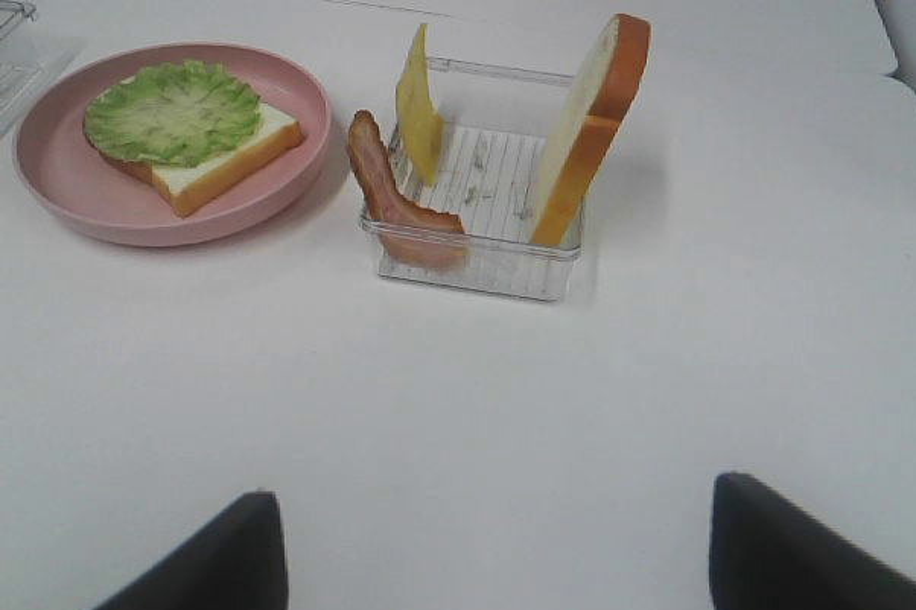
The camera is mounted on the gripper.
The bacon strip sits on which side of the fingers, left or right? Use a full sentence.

In this image, the bacon strip sits on the gripper's left.

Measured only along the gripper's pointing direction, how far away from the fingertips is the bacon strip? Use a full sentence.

The fingertips would draw even with the bacon strip after a forward move of 35.1cm.

